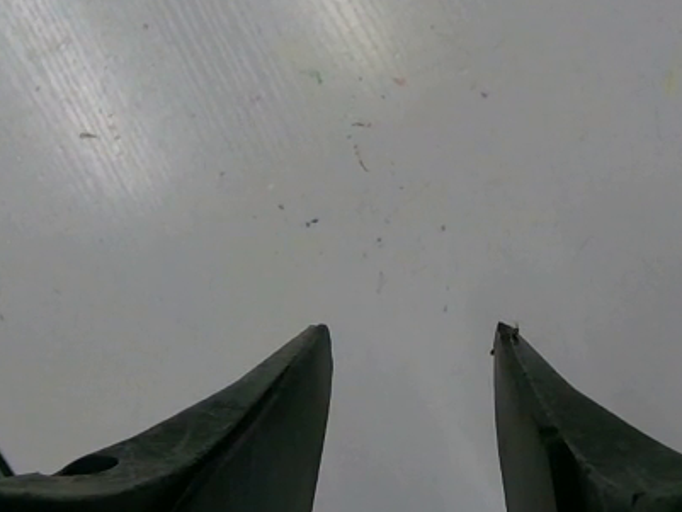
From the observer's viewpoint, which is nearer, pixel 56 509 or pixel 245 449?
pixel 56 509

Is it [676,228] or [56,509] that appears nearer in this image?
[56,509]

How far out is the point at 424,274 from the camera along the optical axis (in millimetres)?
327

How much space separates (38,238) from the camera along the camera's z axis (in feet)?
1.075

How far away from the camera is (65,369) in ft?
1.092

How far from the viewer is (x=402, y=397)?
0.332 m

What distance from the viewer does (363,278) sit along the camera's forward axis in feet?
1.074

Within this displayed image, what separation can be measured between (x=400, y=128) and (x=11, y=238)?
187 millimetres

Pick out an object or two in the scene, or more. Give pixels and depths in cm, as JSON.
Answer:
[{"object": "bare white table", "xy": [437, 60], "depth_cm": 31.8}]

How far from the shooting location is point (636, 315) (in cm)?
32.7

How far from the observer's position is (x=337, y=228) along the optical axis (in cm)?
32.6

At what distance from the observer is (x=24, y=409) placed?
0.335 m

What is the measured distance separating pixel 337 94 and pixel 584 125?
12.2cm

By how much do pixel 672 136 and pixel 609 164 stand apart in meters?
0.036

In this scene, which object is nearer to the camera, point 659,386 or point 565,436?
point 565,436

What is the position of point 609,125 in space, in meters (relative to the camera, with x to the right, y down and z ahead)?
(0.134, -0.066, 0.319)

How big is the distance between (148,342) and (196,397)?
3.4 cm

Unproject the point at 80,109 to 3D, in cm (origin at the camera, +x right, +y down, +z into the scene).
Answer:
(-11.7, -6.7, 32.3)
